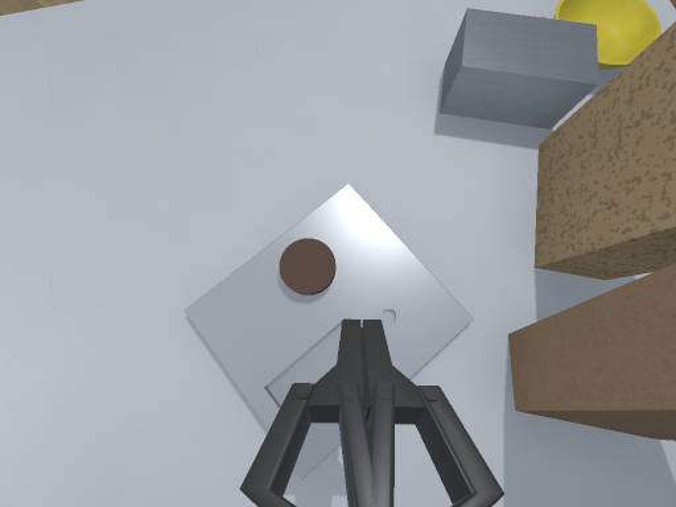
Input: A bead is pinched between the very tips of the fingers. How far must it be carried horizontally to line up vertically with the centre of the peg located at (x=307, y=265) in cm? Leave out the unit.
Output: 5.0
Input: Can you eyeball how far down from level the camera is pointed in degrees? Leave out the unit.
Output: 77
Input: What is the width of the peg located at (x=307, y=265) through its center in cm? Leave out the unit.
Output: 3.7
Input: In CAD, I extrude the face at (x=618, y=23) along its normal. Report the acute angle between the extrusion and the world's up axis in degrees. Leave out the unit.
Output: 42
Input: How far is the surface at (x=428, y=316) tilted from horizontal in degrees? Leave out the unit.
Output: 0
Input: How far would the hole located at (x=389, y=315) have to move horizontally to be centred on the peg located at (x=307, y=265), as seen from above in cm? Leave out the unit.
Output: 6.3
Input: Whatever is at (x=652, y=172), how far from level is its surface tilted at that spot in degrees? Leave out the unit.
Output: 90
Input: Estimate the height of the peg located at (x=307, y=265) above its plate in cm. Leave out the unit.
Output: 1.0
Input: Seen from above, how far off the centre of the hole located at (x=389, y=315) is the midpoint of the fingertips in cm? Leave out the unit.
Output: 2.5
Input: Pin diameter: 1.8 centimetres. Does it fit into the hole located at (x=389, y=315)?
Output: no
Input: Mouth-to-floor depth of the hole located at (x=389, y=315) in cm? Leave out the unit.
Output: 0.3
